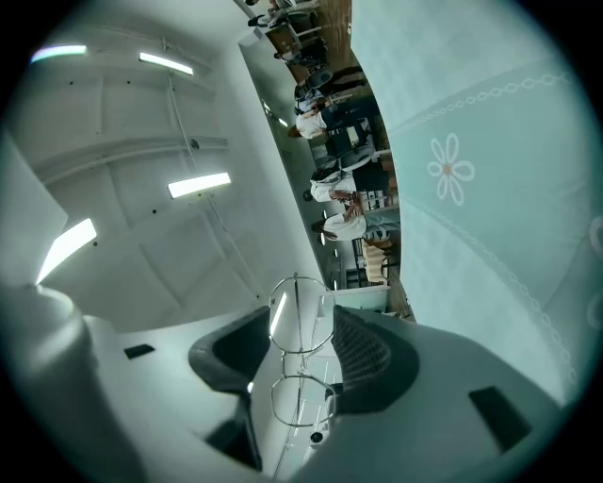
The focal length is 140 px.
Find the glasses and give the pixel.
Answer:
[302, 317]

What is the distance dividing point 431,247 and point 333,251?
633.1 centimetres

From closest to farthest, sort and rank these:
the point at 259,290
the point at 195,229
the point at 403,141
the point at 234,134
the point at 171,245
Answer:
the point at 403,141 < the point at 171,245 < the point at 195,229 < the point at 234,134 < the point at 259,290

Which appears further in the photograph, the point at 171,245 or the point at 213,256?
the point at 213,256

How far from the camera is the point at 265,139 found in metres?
2.831

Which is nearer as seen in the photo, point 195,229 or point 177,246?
point 177,246

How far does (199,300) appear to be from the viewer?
7.226 ft

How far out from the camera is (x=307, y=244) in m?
3.971

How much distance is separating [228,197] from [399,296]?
15.350ft

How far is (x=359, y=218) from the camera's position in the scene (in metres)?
2.152

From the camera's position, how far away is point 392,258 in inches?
121.12

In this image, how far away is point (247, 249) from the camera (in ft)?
11.952

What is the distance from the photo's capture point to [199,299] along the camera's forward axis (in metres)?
2.214

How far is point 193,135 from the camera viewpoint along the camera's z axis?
218.0 centimetres

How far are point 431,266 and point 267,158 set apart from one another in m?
3.558

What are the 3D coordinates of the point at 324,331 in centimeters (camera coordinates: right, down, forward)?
(64.2, 244.1, 336.0)

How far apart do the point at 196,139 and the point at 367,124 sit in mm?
3422

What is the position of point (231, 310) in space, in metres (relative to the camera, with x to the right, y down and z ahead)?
(-1.540, 1.595, 2.804)
